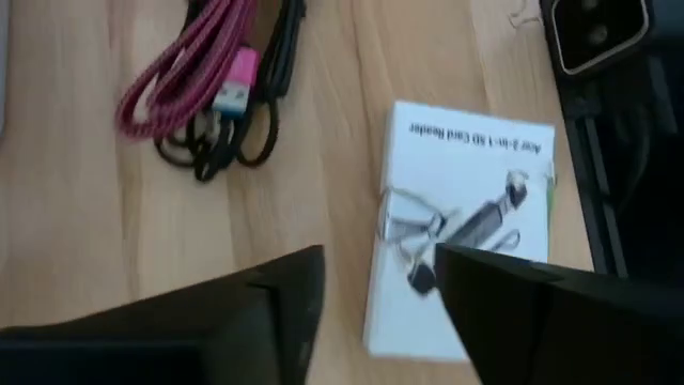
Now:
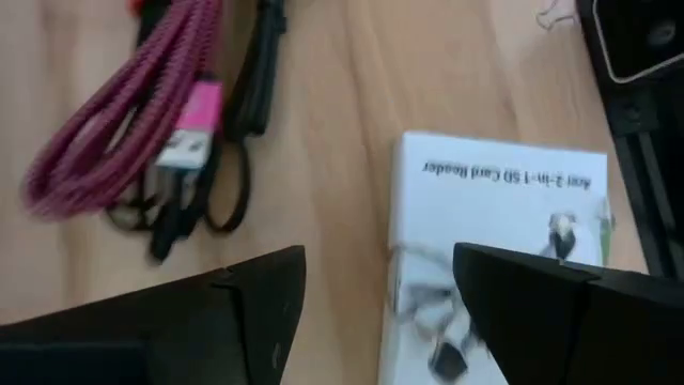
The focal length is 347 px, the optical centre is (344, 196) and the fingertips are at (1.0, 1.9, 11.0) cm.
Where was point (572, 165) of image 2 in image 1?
[526, 133]
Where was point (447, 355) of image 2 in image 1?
[422, 274]
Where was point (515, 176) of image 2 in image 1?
[481, 140]
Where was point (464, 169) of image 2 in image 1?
[441, 132]
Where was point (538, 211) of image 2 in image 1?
[497, 167]
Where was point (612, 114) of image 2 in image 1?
[565, 101]
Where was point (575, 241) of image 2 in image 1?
[526, 193]
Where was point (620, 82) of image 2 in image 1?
[570, 74]
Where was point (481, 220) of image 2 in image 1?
[453, 173]
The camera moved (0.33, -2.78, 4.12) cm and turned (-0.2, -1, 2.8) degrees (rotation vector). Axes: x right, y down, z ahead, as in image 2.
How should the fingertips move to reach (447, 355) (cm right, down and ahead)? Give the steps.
In image 1: (422, 274)
Lens distortion: small
Without the rotation = (422, 274) rotated by (0.2, 1, -2.8) degrees = (432, 269)
Shift in y = 269 - 355 = -86 px
Pixels from centre = 269 - 196 = 73 px
Depth = (focal length * move down - pixels from centre * move ahead) / shift = (347 * (-2.78) - 73 * 4.12) / (-86) = (-964.66 - 300.76) / (-86) = -1265.42 / (-86) = 14.7 cm
Right of the camera = (x - centre x) * depth / focal length = (447 - 344) * 14.7 / 347 = 4.4 cm
Down from the camera = (y - centre y) * depth / focal length = (355 - 196) * 14.7 / 347 = 6.7 cm
From the fingertips = (right, down, depth) - fingertips = (4.4, 6.7, 14.7) - (1.0, 1.9, 11.0) = (3.4, 4.8, 3.7) cm
Between the fingers? no
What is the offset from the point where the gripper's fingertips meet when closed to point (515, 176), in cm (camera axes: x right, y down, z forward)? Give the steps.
In image 1: (481, 140)
Lens distortion: small
Without the rotation = (481, 140) rotated by (0.2, 1, -2.8) degrees = (485, 132)
Shift in y = 132 - 176 = -44 px
Pixels from centre = 132 - 196 = -64 px
Depth = (focal length * move down - pixels from centre * move ahead) / shift = (347 * (-2.78) - (-64) * 4.12) / (-44) = (-964.66 - (-263.68)) / (-44) = -700.98 / (-44) = 15.9 cm
Right of the camera = (x - centre x) * depth / focal length = (515 - 344) * 15.9 / 347 = 7.8 cm
Down from the camera = (y - centre y) * depth / focal length = (176 - 196) * 15.9 / 347 = -0.9 cm
From the fingertips = (right, down, depth) - fingertips = (7.8, -0.9, 15.9) - (1.0, 1.9, 11.0) = (6.8, -2.8, 4.9) cm
Between the fingers? no
